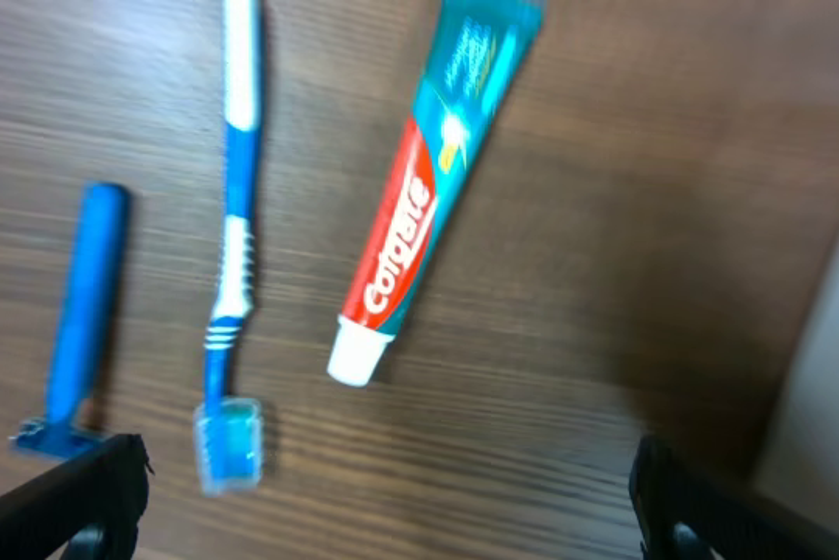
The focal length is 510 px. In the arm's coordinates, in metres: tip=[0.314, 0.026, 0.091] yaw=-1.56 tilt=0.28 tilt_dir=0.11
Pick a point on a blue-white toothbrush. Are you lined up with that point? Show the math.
Blue-white toothbrush: at (227, 417)
Spot straight below the gripper: (396, 335)
Gap right in the picture ≈ -0.064 m
Gap up in the picture ≈ -0.037 m
Picture right, in the arm's axes = (cos(yaw), sin(yaw)) = (cos(-1.56), sin(-1.56)) = (0.011, -1.000)
Picture up, in the arm's axes = (-sin(yaw), cos(yaw)) = (1.000, 0.011)
Move = gap right × picture right + gap up × picture up = -0.064 × (0.011, -1.000) + (-0.037) × (1.000, 0.011) = (-0.038, 0.064) m
New position = tip + move = (0.314, 0.026) + (-0.038, 0.064) = (0.276, 0.090) m
Length of the move = √((-0.038)² + 0.064²) = 0.074 m
Lined up (within 0.02 m)? 0.074 ≥ 0.02, so no
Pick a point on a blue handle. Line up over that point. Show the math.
Blue handle: at (92, 280)
Spot straight below the gripper: (396, 335)
Gap right in the picture ≈ -0.111 m
Gap up in the picture ≈ 0.016 m
Picture right, in the arm's axes = (cos(yaw), sin(yaw)) = (cos(-1.56), sin(-1.56)) = (0.011, -1.000)
Picture up, in the arm's axes = (-sin(yaw), cos(yaw)) = (1.000, 0.011)
Move = gap right × picture right + gap up × picture up = -0.111 × (0.011, -1.000) + 0.016 × (1.000, 0.011) = (0.015, 0.111) m
New position = tip + move = (0.314, 0.026) + (0.015, 0.111) = (0.329, 0.137) m
Length of the move = √(0.015² + 0.111²) = 0.112 m
Already lined up (within 0.02 m)? 0.112 ≥ 0.02, so no
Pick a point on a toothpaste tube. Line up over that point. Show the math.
Toothpaste tube: at (487, 28)
Spot straight below the gripper: (396, 335)
Gap right in the picture ≈ 0.029 m
Gap up in the picture ≈ 0.104 m
Picture right, in the arm's axes = (cos(yaw), sin(yaw)) = (cos(-1.56), sin(-1.56)) = (0.011, -1.000)
Picture up, in the arm's axes = (-sin(yaw), cos(yaw)) = (1.000, 0.011)
Move = gap right × picture right + gap up × picture up = 0.029 × (0.011, -1.000) + 0.104 × (1.000, 0.011) = (0.104, -0.028) m
New position = tip + move = (0.314, 0.026) + (0.104, -0.028) = (0.418, -0.002) m
Length of the move = √(0.104² + (-0.028)²) = 0.108 m
Already lined up (within 0.02 m)? 0.108 ≥ 0.02, so no
